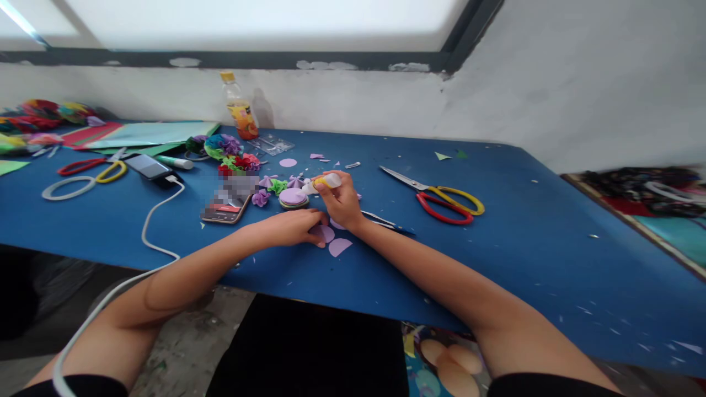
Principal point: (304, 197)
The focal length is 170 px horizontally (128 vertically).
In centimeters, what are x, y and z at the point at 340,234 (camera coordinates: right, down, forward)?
(6.4, 8.9, 31.3)

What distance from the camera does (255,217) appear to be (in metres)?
0.347

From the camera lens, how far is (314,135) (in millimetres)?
565

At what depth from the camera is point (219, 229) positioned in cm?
32.8

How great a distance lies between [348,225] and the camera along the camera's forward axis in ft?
0.927

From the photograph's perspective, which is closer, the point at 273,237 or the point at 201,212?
the point at 273,237

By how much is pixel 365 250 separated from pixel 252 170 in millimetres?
340

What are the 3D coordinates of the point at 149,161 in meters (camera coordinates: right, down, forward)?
(-0.366, -0.110, 0.411)

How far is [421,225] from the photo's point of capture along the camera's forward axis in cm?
31.8

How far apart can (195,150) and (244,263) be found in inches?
15.79

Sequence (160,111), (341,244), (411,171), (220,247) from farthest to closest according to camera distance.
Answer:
(160,111), (411,171), (341,244), (220,247)

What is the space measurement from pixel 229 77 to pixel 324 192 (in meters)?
0.445

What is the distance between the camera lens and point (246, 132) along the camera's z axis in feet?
1.731

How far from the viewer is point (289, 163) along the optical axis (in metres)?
0.463

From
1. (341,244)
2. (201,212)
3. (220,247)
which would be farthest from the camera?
(201,212)

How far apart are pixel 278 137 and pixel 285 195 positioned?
0.339 meters

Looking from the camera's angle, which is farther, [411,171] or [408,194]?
[411,171]

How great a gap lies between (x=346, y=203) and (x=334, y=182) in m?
0.047

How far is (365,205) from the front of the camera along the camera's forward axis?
360 millimetres

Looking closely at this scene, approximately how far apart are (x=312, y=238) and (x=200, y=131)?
604mm

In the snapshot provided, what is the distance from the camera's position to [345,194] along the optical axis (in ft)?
0.889

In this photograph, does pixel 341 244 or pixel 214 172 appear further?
pixel 214 172

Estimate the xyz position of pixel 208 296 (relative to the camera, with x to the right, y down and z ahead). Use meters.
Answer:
(-0.506, 0.685, 0.917)
